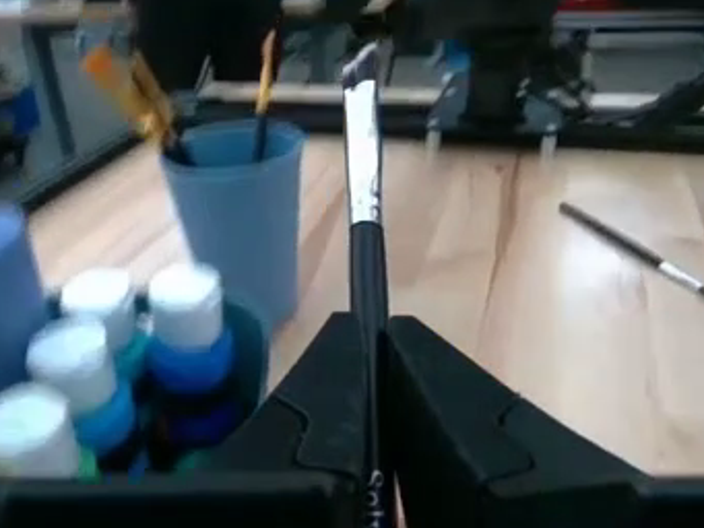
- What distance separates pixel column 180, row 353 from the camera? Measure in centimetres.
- From the viewpoint of this photo, pixel column 180, row 353 is 25.2 centimetres away.
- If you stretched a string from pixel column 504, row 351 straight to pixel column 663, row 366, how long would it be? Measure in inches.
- The distance from pixel column 504, row 351 to pixel column 663, row 366 is 3.2 inches.
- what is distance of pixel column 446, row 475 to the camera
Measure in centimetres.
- Pixel column 446, row 475 lies at roughly 6.9 centimetres from the camera.
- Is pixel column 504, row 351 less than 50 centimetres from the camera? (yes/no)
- Yes.
